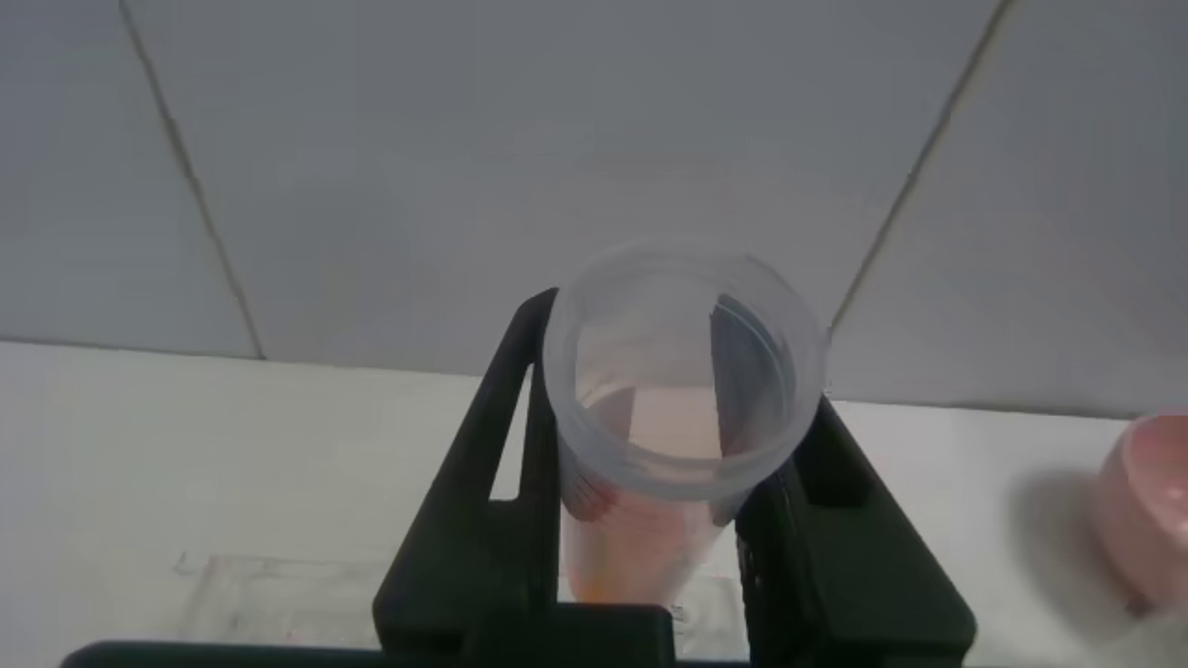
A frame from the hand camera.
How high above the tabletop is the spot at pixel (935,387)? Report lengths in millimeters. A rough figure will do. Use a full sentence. Relative to the tabletop, the height of the spot at pixel (935,387) is 20 mm.
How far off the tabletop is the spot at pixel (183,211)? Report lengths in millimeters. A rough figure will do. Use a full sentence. Measured up from the tabletop, the spot at pixel (183,211) is at 127 mm.
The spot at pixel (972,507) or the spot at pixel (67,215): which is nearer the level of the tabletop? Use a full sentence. Of the spot at pixel (972,507) and the spot at pixel (67,215), the spot at pixel (972,507) is lower.
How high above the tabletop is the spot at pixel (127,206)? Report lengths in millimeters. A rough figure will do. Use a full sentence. Measured up from the tabletop, the spot at pixel (127,206) is at 127 mm.
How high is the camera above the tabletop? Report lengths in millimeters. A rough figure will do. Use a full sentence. The camera is 341 mm above the tabletop.
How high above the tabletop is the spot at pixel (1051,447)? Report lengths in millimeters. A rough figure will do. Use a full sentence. Relative to the tabletop, the height of the spot at pixel (1051,447) is 0 mm.
